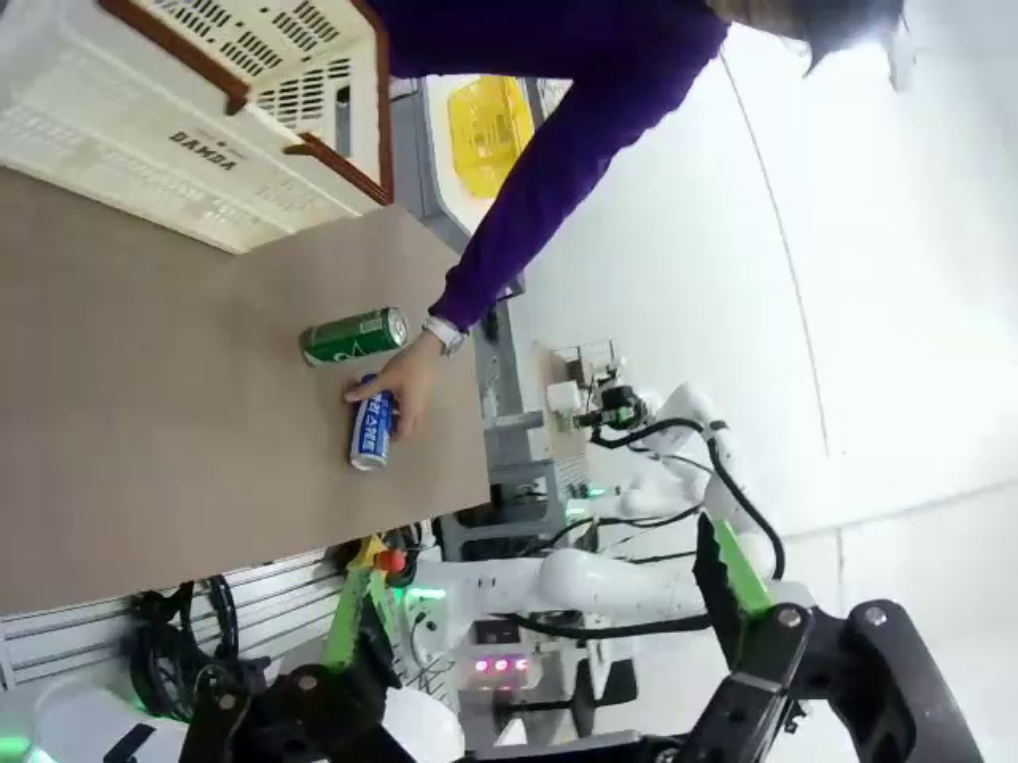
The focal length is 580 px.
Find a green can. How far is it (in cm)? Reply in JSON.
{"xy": [373, 333], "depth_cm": 67.4}
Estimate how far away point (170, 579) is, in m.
0.44
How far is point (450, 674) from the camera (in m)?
1.23
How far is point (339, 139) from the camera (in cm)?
58.0
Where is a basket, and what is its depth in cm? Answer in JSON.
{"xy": [489, 115], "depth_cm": 144.2}
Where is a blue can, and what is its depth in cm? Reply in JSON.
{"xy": [373, 420], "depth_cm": 78.6}
